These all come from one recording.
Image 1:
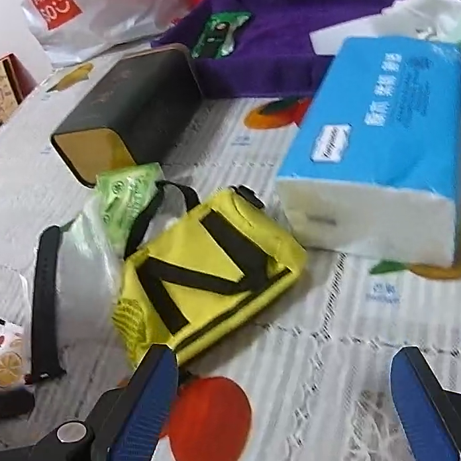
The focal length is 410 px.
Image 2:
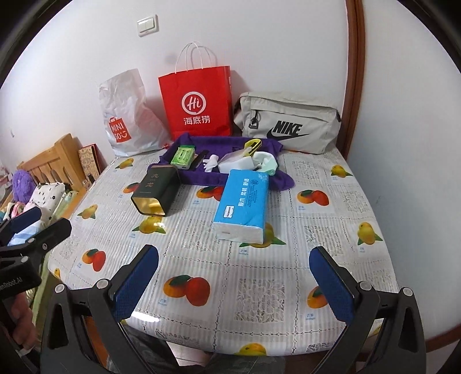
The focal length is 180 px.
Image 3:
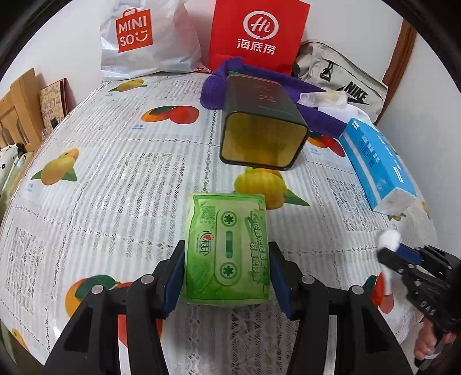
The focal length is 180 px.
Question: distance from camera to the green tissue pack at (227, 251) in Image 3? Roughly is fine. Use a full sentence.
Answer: The z-distance from the camera to the green tissue pack at (227, 251) in Image 3 is 10 centimetres.

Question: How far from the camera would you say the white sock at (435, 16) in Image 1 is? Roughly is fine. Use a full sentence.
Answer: The distance between the lens and the white sock at (435, 16) in Image 1 is 30 centimetres.

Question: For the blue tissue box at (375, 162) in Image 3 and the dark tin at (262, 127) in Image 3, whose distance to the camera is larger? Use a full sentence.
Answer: Of the blue tissue box at (375, 162) in Image 3 and the dark tin at (262, 127) in Image 3, the one farther from the camera is the blue tissue box.

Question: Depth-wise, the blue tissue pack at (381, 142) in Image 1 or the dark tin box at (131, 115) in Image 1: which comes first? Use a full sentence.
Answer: Between the dark tin box at (131, 115) in Image 1 and the blue tissue pack at (381, 142) in Image 1, the nearer to the camera turns out to be the blue tissue pack.

